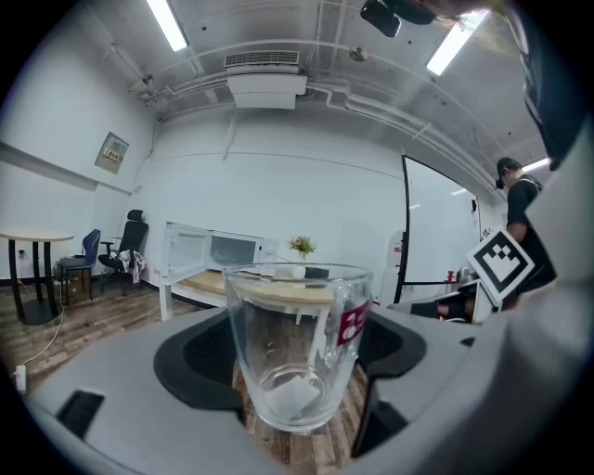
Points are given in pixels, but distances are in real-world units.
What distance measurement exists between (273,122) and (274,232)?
1733 mm

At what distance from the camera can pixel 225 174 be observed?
67.24 inches

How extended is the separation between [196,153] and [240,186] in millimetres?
1070

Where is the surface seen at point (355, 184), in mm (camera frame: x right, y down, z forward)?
(798, -722, 1738)

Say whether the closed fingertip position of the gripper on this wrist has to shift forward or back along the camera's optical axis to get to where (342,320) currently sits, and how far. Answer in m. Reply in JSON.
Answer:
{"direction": "back", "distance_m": 0.057}

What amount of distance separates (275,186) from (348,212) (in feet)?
3.254

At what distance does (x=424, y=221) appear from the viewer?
0.778 m

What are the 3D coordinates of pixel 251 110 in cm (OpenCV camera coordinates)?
(-76.8, -214.3, 182.0)

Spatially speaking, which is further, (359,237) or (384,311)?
(359,237)

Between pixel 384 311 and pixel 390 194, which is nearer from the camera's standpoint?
pixel 384 311

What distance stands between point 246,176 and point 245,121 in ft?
3.510

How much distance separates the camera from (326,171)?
68.67 inches

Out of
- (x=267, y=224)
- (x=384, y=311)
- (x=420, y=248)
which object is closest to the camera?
(x=384, y=311)

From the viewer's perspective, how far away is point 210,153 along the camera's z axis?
173.4cm

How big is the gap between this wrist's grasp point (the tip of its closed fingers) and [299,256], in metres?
0.835

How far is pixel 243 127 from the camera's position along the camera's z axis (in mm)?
1790

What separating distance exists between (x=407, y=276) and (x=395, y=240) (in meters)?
1.025

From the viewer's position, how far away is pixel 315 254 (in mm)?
1654

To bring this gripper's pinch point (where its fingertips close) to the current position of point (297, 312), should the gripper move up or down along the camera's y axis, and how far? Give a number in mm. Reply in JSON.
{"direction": "up", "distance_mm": 24}

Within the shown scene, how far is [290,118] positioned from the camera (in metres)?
1.817

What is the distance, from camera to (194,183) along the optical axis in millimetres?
1686

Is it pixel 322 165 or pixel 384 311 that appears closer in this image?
pixel 384 311

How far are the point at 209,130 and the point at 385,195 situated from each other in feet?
9.704

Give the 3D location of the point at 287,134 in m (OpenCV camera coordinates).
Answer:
(-0.138, -1.513, 1.788)

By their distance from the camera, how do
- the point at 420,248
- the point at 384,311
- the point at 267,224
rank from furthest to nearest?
1. the point at 267,224
2. the point at 420,248
3. the point at 384,311

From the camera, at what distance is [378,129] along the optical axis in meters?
1.852

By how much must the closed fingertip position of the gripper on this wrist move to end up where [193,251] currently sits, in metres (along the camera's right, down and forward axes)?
(-0.547, 0.021, 0.525)
